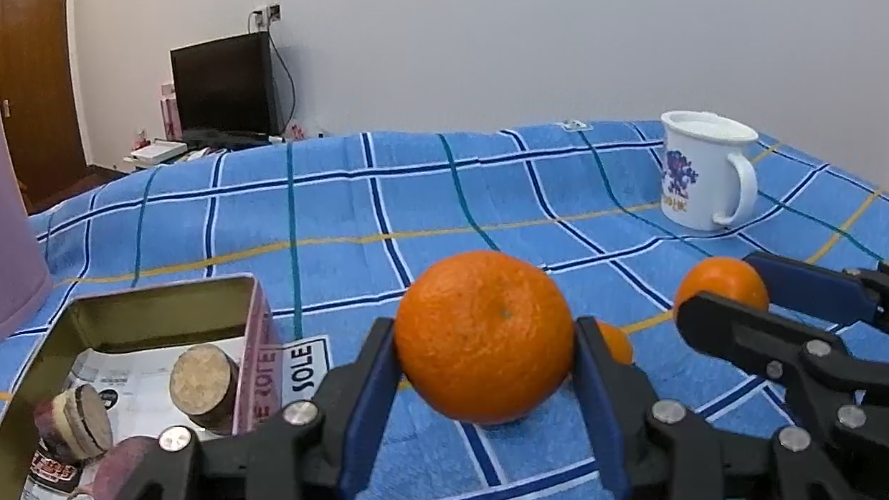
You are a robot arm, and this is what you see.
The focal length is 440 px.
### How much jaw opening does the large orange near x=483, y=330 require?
4.3 cm

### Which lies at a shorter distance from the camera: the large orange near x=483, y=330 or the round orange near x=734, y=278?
the large orange

